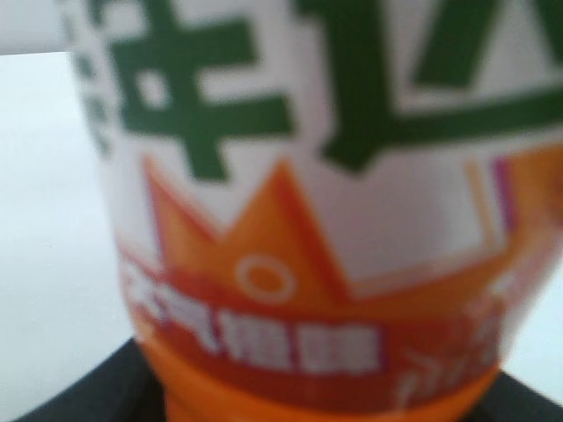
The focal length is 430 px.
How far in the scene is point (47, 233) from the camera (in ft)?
0.725

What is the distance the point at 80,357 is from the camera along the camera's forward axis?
162 mm

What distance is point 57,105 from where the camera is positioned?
0.352 m

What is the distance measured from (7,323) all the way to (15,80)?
1.003 feet

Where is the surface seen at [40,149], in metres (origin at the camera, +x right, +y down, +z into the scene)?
(-0.162, -0.031, 0.292)

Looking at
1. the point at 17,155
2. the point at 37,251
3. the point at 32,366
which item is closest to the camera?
the point at 32,366

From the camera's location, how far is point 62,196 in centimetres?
24.8

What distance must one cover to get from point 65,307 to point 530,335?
0.607 ft

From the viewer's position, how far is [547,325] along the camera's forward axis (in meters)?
0.169

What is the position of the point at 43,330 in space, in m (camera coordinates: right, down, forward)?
(-0.094, 0.053, 0.172)

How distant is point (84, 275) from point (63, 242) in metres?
0.030

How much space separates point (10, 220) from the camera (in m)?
0.230

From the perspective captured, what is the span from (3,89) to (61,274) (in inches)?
10.62

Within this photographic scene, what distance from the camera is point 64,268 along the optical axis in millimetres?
200

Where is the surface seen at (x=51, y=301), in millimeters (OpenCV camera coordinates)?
(-97, 44, 184)

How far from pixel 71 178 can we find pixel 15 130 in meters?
0.091

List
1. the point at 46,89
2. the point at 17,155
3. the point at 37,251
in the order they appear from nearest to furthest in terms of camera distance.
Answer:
the point at 37,251 → the point at 17,155 → the point at 46,89

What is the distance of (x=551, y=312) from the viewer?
174mm

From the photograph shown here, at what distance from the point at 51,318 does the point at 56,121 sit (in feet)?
0.655

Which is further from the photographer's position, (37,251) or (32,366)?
(37,251)

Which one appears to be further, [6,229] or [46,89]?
[46,89]

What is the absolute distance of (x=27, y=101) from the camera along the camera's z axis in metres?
0.359

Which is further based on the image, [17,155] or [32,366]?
[17,155]
